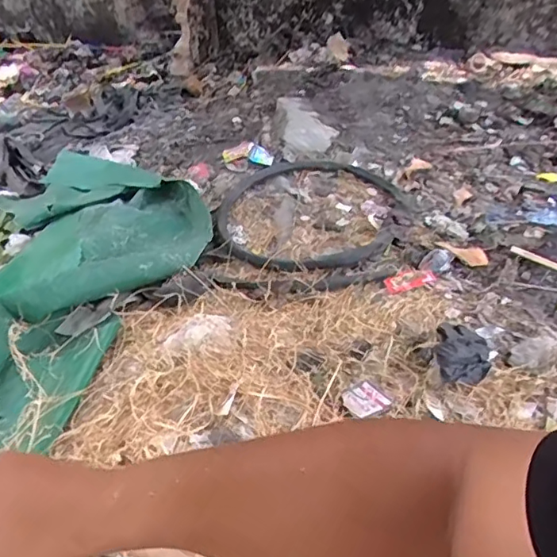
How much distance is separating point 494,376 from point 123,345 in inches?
28.69

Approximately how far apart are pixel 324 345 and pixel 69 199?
0.980 m

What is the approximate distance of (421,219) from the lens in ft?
5.132

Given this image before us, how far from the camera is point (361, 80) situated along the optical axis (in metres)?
2.467

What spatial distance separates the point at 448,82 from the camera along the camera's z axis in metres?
2.472

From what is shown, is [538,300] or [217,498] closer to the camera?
[217,498]

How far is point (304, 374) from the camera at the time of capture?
3.322 feet

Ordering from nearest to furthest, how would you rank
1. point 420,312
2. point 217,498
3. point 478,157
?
point 217,498, point 420,312, point 478,157

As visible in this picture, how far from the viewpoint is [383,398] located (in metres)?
1.002

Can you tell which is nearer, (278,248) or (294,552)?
(294,552)

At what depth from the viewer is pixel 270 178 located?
174.2 centimetres

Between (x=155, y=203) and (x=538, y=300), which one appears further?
(x=155, y=203)

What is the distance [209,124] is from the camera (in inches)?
84.21

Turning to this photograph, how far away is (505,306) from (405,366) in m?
0.344

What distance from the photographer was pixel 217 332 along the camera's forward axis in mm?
1094

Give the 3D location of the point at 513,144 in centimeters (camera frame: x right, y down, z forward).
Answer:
(83.5, -47.7, 198.4)

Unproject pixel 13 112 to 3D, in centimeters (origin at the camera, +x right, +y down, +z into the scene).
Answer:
(-119.9, -75.3, 253.5)

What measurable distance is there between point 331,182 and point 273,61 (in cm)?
122.7

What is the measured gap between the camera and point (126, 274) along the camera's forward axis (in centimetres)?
126.1

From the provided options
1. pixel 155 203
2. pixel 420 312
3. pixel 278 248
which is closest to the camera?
pixel 420 312

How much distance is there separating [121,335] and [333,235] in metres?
0.617

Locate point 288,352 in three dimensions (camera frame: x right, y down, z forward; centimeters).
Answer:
(1.9, 14.1, 105.9)

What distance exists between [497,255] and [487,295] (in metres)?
0.154
